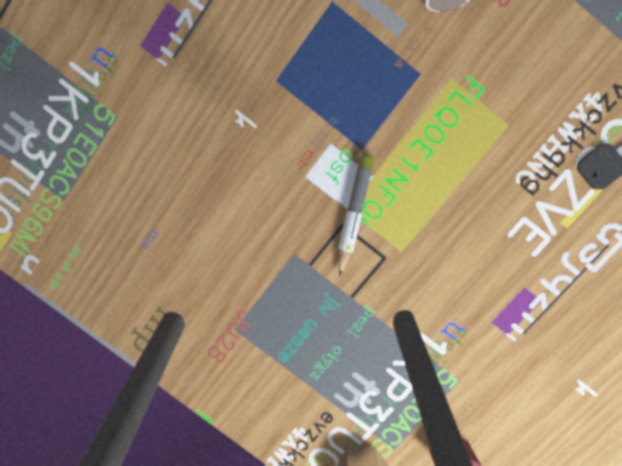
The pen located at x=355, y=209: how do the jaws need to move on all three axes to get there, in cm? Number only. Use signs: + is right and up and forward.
[3.9, 0.3, 9.9]

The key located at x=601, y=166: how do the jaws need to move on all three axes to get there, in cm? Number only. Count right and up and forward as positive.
[20.0, 3.0, 10.8]

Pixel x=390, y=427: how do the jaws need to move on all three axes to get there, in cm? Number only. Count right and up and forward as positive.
[7.0, -15.7, 4.5]

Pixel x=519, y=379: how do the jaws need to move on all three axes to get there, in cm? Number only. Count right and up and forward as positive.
[16.3, -11.5, 5.6]

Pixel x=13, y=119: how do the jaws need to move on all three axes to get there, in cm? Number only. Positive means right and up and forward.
[-20.4, 5.3, 14.4]

